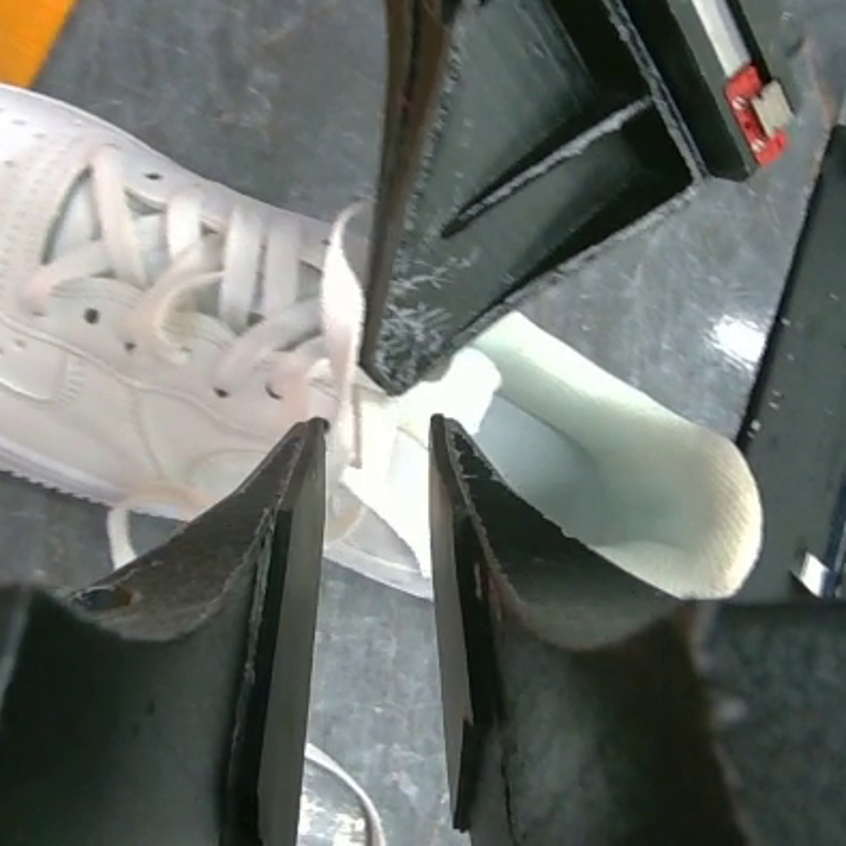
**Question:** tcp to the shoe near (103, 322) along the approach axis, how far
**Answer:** around 0.054 m

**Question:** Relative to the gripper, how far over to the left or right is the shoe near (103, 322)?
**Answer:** left 0.068 m

